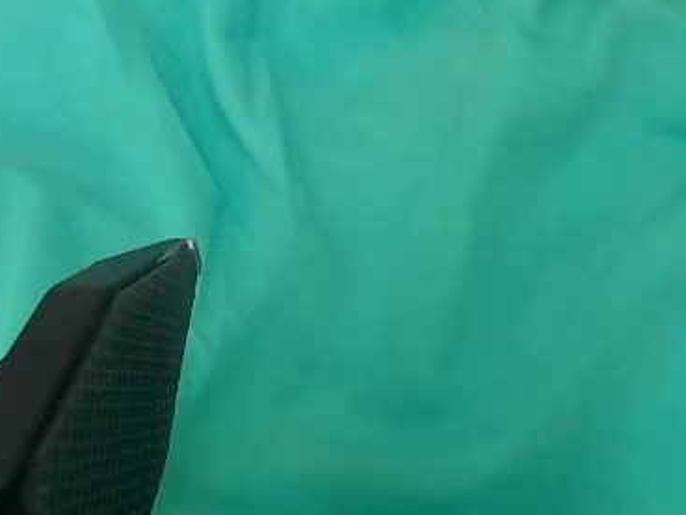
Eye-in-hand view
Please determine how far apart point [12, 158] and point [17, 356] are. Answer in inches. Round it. approx. 7 inches
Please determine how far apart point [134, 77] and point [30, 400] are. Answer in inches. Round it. approx. 8 inches
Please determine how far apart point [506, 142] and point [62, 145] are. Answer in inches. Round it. approx. 5 inches
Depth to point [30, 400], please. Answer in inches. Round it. approx. 3 inches
